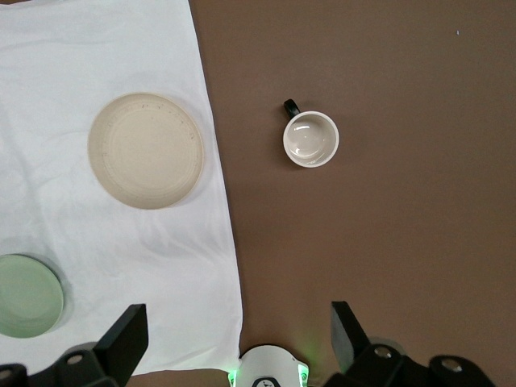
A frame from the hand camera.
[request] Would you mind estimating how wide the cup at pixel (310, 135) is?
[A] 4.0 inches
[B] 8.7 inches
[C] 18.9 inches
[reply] [A] 4.0 inches
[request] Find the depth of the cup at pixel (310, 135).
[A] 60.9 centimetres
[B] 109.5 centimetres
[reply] [A] 60.9 centimetres
